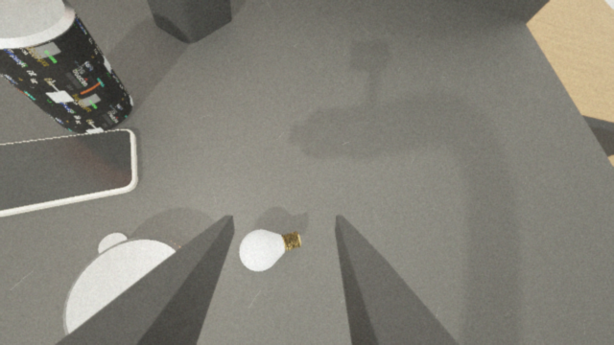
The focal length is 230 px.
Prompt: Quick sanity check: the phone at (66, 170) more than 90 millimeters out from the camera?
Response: Yes.

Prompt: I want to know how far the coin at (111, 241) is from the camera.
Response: 213 millimeters.

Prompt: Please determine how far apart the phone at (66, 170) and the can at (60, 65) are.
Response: 99 millimeters.

